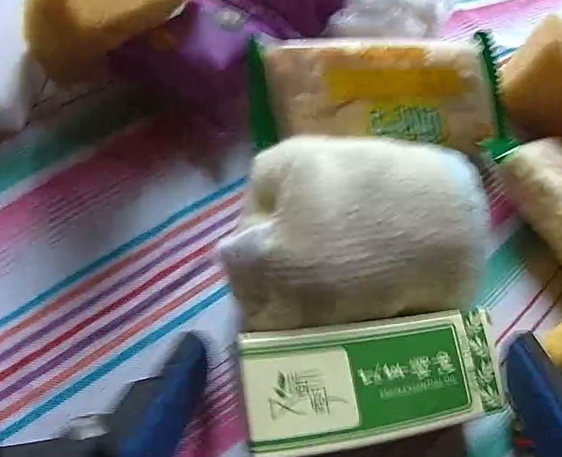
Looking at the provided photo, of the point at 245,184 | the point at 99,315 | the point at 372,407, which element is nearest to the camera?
the point at 372,407

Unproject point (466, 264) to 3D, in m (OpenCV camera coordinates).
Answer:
(0.052, 0.010, 0.118)

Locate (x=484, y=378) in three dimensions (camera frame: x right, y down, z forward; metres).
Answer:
(0.054, 0.042, 0.107)

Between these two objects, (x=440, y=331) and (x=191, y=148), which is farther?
(x=191, y=148)

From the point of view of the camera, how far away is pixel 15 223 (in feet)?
0.449

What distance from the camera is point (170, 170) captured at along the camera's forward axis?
0.507 feet

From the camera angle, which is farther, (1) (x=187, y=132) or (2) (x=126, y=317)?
(1) (x=187, y=132)

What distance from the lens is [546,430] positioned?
0.075 m

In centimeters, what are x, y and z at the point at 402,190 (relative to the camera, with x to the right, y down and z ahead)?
(3.3, -1.0, 11.7)

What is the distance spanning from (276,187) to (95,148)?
0.262ft

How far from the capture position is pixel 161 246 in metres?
0.143

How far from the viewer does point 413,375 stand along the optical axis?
10.5cm

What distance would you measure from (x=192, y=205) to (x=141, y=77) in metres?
0.056

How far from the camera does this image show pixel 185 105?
0.165 m

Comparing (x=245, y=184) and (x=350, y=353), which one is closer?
(x=350, y=353)

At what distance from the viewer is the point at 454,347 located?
0.359 feet

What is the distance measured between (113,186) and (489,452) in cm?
15.9

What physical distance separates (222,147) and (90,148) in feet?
0.168

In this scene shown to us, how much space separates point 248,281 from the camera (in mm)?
117

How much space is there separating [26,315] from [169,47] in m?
0.106

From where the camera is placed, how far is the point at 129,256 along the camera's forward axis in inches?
5.49

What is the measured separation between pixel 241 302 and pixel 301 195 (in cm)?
3.4

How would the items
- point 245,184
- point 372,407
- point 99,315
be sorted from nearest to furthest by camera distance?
point 372,407 → point 99,315 → point 245,184
